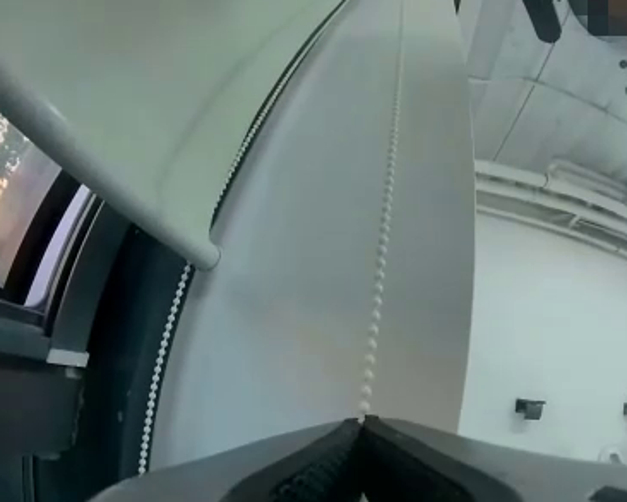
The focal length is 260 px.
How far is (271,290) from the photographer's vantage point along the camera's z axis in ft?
0.65

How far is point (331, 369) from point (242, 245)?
0.416ft

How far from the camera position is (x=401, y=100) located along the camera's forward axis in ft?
0.89

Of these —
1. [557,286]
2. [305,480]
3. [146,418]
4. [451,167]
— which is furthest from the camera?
[557,286]

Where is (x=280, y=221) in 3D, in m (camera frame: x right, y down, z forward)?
(-0.029, -0.025, 0.226)

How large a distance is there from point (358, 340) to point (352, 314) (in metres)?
0.02

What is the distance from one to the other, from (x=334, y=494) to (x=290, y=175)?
24.1 cm

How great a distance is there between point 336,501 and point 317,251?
166mm

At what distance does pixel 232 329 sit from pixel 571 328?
2.28 metres

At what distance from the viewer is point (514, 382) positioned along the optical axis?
4.031 feet

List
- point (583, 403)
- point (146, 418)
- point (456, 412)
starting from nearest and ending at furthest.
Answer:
point (456, 412) < point (146, 418) < point (583, 403)

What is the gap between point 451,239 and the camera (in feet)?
0.61

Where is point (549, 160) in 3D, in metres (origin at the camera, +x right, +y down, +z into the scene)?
(1.753, -0.790, 1.498)

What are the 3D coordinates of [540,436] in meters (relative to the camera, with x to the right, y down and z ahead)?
(1.454, 1.159, 1.005)

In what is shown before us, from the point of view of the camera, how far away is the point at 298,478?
0.06 meters

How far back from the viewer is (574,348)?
1.21 metres

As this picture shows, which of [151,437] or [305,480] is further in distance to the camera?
[151,437]

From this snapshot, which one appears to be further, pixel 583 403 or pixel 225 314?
pixel 583 403

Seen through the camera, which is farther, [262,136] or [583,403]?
[583,403]

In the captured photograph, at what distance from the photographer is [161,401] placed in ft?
0.59

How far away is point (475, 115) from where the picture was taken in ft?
4.98

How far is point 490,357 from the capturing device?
1.35 metres

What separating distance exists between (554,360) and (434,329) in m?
2.01
